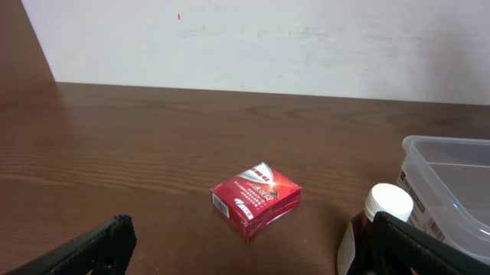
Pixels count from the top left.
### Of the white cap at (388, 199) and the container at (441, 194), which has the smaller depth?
the white cap

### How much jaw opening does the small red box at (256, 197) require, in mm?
86 millimetres

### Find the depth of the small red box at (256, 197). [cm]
28.0 centimetres

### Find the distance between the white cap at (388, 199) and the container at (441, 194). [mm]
78 millimetres

